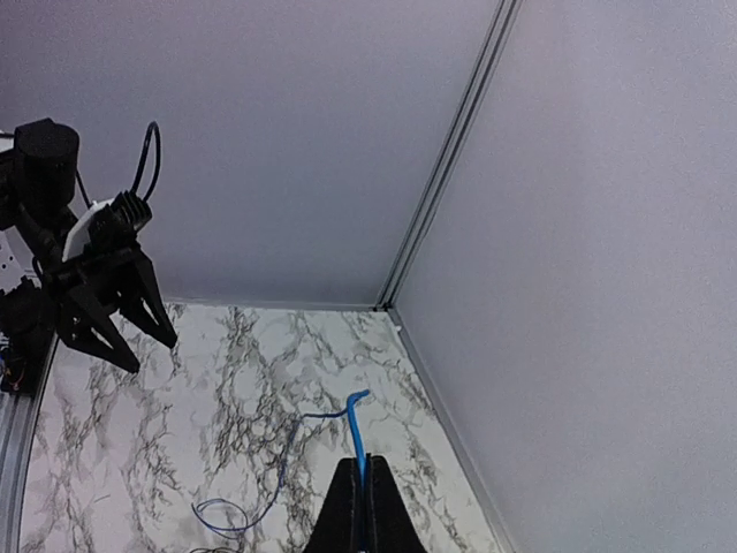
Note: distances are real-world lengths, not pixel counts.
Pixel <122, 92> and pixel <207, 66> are 153 millimetres apart.
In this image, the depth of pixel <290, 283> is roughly 894 millimetres.
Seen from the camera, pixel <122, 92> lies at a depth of 535 millimetres.
